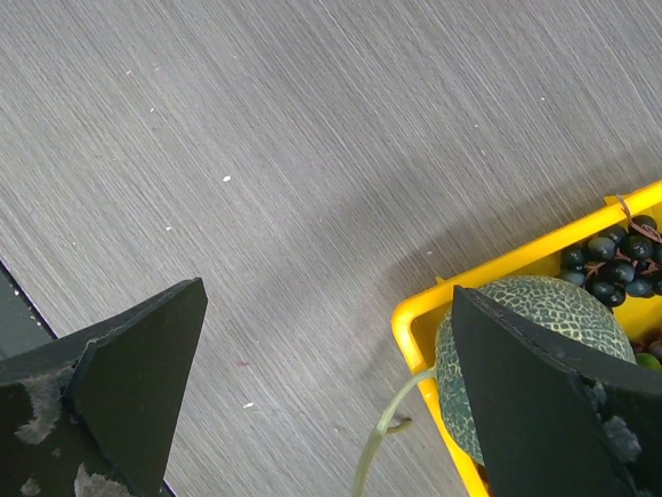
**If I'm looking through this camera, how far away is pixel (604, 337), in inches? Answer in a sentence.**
Pixel (604, 337) is at a depth of 9.0 in.

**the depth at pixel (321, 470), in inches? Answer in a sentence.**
Along the camera's viewing axis, pixel (321, 470) is 14.8 in out.

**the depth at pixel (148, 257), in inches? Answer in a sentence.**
The camera sees pixel (148, 257) at a depth of 14.2 in.

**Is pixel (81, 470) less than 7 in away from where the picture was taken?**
yes

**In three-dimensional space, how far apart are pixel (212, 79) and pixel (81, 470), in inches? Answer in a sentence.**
From pixel (212, 79) to pixel (81, 470) it is 12.8 in.

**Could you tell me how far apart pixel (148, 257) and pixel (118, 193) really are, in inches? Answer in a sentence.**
The distance from pixel (148, 257) to pixel (118, 193) is 2.2 in.

